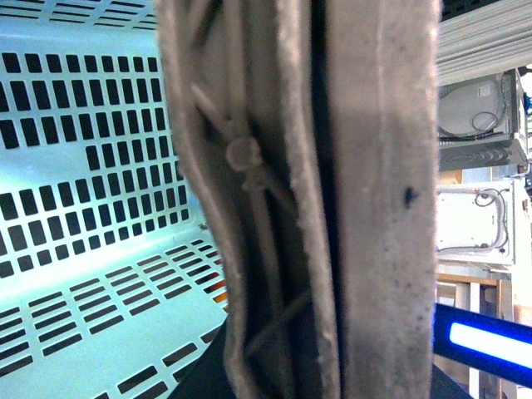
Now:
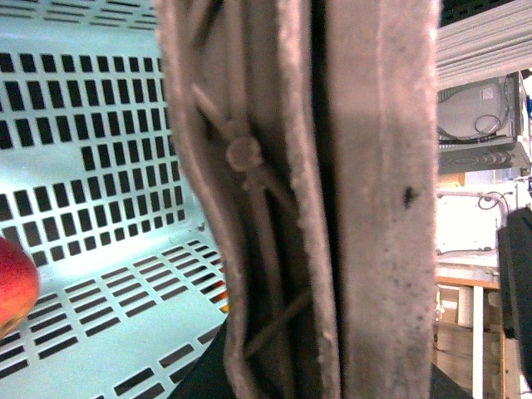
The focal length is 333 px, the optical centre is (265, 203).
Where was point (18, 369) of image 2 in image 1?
[15, 367]
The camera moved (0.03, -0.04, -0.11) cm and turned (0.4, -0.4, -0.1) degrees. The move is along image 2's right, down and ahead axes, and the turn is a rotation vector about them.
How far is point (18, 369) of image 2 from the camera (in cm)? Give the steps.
Match in image 1: (15, 367)
Lens distortion: small
With the camera's turn undone = (15, 367) rotated by (-0.4, 0.4, 0.1) degrees = (17, 369)
Parallax in x = 17 − 18 = -1 px, too small to triangulate
Depth ≈ 21.5 cm
